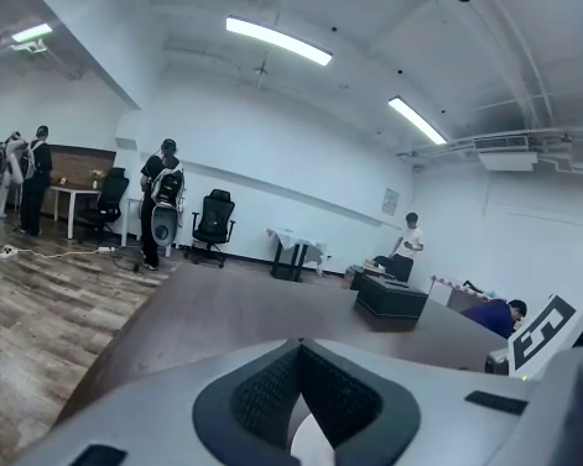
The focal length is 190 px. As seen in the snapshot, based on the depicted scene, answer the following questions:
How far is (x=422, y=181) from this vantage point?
13.371ft

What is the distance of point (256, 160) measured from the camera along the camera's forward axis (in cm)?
326.6

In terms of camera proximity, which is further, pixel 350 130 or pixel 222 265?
pixel 350 130

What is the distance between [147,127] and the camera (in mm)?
2622

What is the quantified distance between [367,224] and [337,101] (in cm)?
267.1

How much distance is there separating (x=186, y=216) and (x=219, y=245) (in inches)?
31.13

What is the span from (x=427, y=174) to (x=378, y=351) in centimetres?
511.6

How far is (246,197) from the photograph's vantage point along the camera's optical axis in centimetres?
336.9

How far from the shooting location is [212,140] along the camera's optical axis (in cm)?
299.6

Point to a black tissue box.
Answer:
[390, 299]

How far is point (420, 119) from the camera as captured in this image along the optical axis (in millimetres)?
2203

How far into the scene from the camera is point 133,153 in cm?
259.9

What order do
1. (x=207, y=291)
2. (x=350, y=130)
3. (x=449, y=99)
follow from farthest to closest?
(x=350, y=130) > (x=449, y=99) > (x=207, y=291)

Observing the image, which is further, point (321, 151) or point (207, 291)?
point (321, 151)

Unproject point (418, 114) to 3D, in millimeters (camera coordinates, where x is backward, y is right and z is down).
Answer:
(-2153, 1813, -1750)

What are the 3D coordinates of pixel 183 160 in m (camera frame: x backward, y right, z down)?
(-2.922, -1.858, -1.279)

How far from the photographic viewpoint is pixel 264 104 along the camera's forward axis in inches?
122.12

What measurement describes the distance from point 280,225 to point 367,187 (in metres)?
2.105
